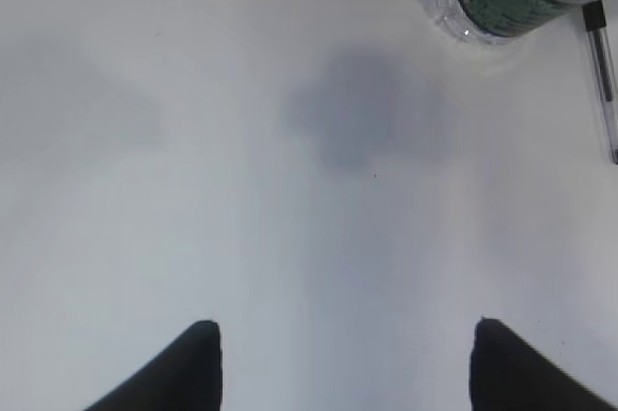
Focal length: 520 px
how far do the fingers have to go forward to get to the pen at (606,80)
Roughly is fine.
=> approximately 24 cm
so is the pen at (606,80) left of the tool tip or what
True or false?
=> false
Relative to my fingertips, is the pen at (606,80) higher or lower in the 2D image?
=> higher
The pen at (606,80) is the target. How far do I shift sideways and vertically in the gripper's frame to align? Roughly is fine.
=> right 16 cm, then up 4 cm
